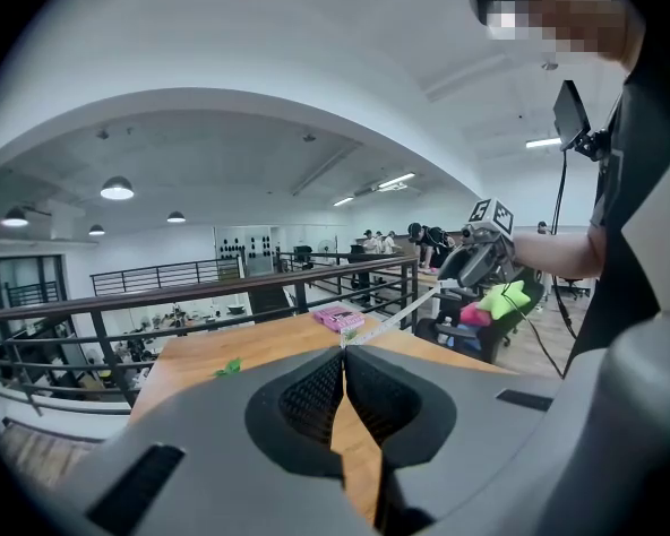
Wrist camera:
| camera depth of the spot at pixel x=198, y=218 | 4.69 m |
| front-most of the spot at pixel x=449, y=240, the spot at pixel x=452, y=319 | the spot at pixel x=452, y=319 |
| lens-to-spot at pixel x=456, y=236 distance | 4.49 m |
